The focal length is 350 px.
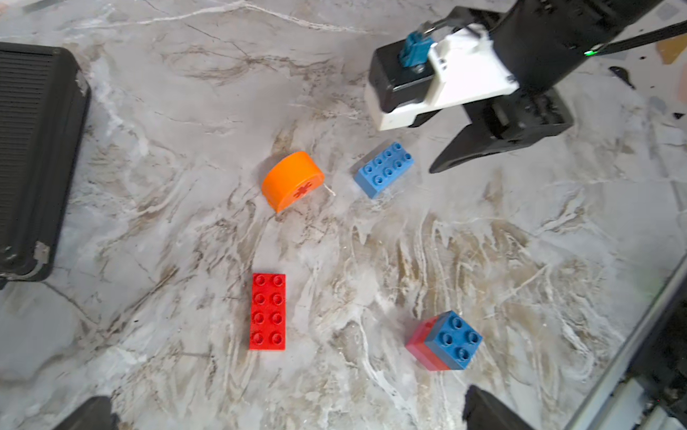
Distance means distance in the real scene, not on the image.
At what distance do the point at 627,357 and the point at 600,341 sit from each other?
0.029 meters

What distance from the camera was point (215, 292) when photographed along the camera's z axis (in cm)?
32.7

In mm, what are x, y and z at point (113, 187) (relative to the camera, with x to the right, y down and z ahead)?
(-240, -26, 336)

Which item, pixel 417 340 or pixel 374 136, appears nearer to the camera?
pixel 417 340

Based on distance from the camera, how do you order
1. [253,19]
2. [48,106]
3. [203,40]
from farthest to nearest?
[253,19] > [203,40] > [48,106]

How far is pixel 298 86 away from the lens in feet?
1.467

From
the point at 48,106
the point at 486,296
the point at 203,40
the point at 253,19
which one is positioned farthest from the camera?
the point at 253,19

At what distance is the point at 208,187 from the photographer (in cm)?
36.5

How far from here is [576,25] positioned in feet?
0.739

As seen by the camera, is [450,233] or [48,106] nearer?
[48,106]

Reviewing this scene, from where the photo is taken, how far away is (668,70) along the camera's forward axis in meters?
0.611

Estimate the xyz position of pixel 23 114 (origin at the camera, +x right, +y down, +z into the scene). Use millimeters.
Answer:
(-283, -83, 273)

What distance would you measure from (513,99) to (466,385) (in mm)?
246

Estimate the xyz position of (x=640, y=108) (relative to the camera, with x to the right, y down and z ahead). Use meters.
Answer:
(0.423, -0.146, 0.587)

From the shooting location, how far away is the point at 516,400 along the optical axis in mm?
369

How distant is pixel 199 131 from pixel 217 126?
22mm

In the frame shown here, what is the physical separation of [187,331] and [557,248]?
41.4 cm

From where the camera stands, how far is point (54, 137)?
281 millimetres

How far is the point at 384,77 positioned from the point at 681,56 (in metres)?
0.607

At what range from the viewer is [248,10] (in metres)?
0.477

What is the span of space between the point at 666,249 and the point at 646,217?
0.131ft

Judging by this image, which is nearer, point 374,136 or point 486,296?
point 486,296

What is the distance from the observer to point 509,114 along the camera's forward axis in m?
0.254
